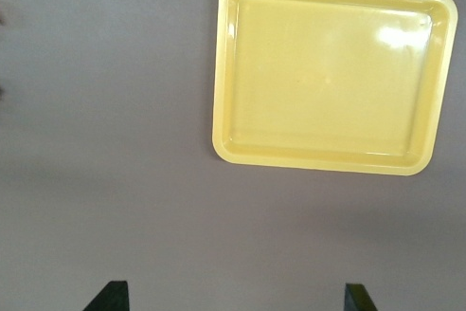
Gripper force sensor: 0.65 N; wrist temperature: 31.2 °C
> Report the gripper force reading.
0.65 N
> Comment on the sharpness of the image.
Slightly soft and grainy
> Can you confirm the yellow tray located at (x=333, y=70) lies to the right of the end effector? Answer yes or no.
Yes
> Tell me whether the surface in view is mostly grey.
Yes, it is.
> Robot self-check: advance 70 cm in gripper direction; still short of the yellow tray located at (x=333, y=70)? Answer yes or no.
No
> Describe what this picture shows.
A shallow yellow tray with rounded corners sits on a plain grey surface, with two dark gripper tips poking in at the bottom edge.
